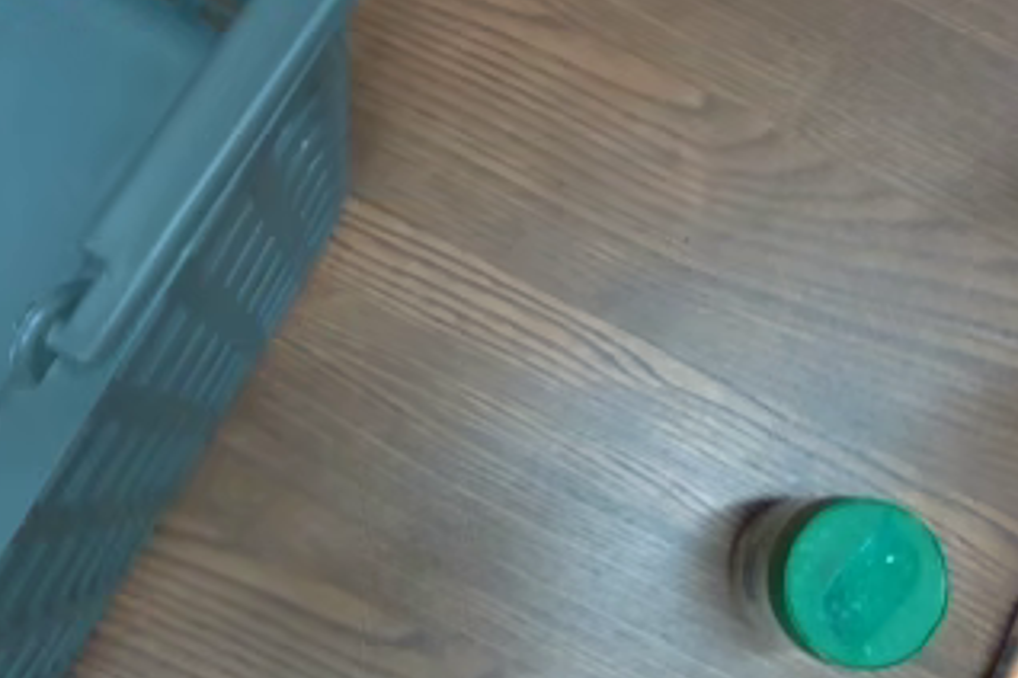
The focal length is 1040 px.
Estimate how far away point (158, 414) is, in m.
0.34
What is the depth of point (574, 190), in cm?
48.9
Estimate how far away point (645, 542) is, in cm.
47.5
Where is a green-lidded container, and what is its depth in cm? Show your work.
Position in the image: (837, 558)
Opposite edges: (840, 500), (840, 666)
Apparent size = 666 - 500 = 166 px
Real size: about 6.3 cm
Distance from the camera = focal length * real size / apparent size = 1040 * 6.3 / 166 = 39.5 cm
